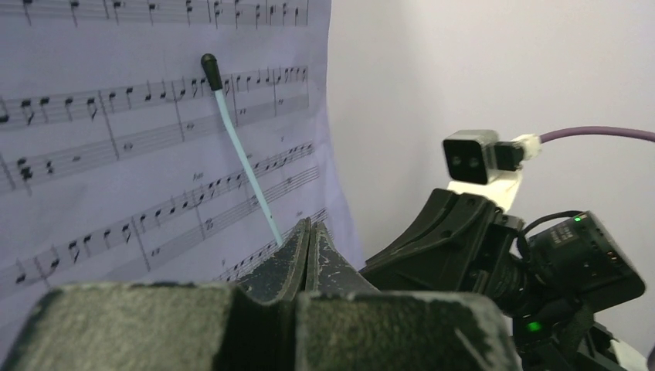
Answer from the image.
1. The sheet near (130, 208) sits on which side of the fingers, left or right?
left
